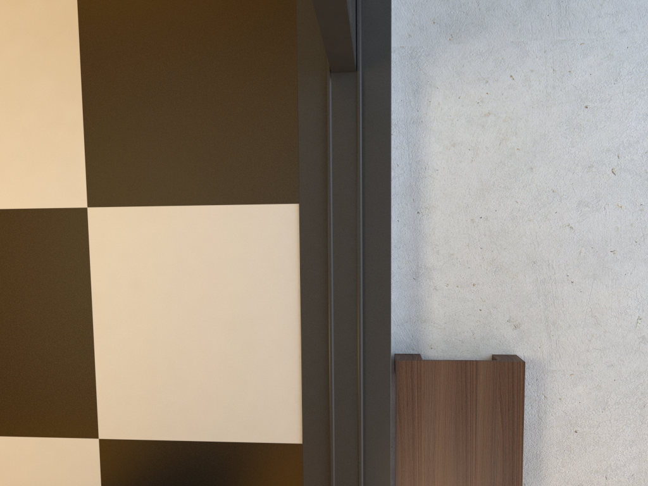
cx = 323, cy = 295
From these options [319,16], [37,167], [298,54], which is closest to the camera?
[319,16]

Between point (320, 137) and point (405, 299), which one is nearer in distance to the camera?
point (320, 137)

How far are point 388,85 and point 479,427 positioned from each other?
3.11 ft

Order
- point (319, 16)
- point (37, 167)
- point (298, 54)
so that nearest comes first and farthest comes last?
point (319, 16) → point (298, 54) → point (37, 167)

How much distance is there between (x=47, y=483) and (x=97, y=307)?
1.82ft

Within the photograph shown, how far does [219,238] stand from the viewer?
1.53 metres

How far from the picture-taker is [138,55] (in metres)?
1.50

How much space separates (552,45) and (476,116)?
271 mm

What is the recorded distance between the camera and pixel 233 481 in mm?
1589

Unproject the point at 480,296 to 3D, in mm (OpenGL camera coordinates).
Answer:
(450, -2, -1606)

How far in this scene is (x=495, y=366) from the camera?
152cm

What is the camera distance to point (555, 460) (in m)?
1.63

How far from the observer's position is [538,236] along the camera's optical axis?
1.57 meters

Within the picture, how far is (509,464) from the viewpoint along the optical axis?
154cm

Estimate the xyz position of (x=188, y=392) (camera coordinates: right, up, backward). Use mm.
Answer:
(-382, -273, -1578)

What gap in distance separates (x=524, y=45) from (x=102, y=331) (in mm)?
1420

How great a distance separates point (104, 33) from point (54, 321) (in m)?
0.81

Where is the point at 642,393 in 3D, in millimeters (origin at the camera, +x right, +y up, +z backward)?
(906, -279, -1590)

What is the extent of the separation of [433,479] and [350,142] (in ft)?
3.13

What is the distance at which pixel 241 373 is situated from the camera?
156 cm

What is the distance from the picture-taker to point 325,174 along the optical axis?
1.48m

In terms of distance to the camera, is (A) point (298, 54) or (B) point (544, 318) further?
(B) point (544, 318)

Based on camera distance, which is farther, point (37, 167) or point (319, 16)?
point (37, 167)
